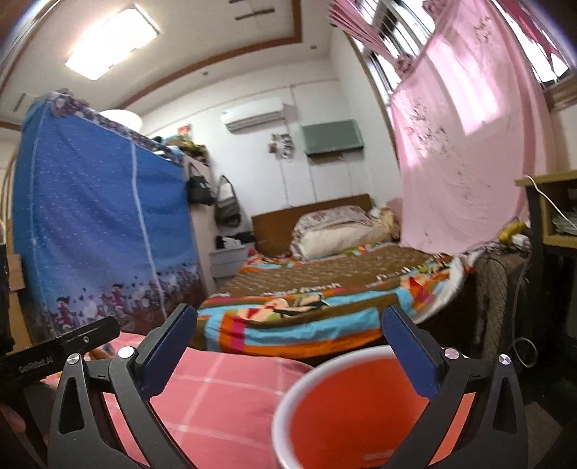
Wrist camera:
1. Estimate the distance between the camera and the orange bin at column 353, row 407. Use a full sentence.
Seen from the camera, the orange bin at column 353, row 407 lies at a depth of 0.28 meters.
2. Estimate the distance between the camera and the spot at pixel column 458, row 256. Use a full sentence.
Seen from the camera, the spot at pixel column 458, row 256 lies at a depth of 0.57 meters.
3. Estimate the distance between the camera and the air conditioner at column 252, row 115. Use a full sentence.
Seen from the camera, the air conditioner at column 252, row 115 lies at a depth of 2.43 meters.
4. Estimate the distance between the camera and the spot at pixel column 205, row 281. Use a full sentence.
Seen from the camera, the spot at pixel column 205, row 281 lies at a depth of 2.02 meters.
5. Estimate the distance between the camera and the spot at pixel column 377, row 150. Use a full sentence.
Seen from the camera, the spot at pixel column 377, row 150 lies at a depth of 2.01 meters.
